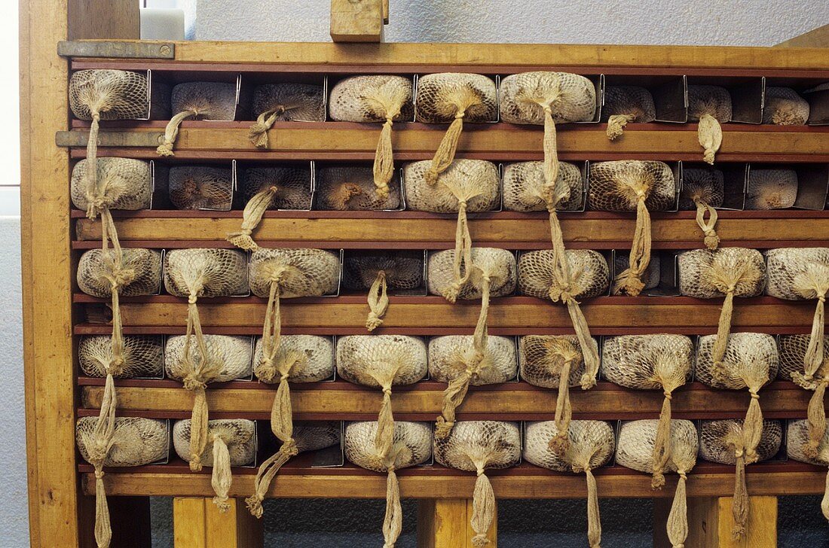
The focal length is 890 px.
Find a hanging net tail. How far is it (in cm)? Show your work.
Pixel: (252, 218)
Edges: (237, 247), (270, 186)
Span in the image = √((270 - 237)² + (247 - 186)²) = 69 px
Real span ≈ 9.7 cm
Depth = focal length · real span / span in the image = 890 · 9.7 / 69 = 125.1 cm
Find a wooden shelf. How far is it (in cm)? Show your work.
Pixel: (432, 403)
Edges: (84, 397), (805, 403)
Span in the image = √((805 - 84)² + (403 - 397)²) = 721 px
Real span ≈ 103.6 cm
Depth = focal length · real span / span in the image = 890 · 103.6 / 721 = 127.9 cm
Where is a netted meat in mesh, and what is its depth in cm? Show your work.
Pixel: (220, 451)
Edges: (189, 421), (230, 506)
Span in the image = √((230 - 189)² + (506 - 421)²) = 94 px
Real span ≈ 13.6 cm
Depth = focal length · real span / span in the image = 890 · 13.6 / 94 = 128.8 cm
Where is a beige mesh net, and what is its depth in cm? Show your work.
Pixel: (197, 355)
Edges: (194, 471), (206, 249)
Span in the image = √((206 - 194)² + (471 - 249)²) = 222 px
Real span ≈ 31.3 cm
Depth = focal length · real span / span in the image = 890 · 31.3 / 222 = 125.5 cm
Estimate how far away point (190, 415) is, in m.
1.283
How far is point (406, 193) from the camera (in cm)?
127.5
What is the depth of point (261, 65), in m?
1.265
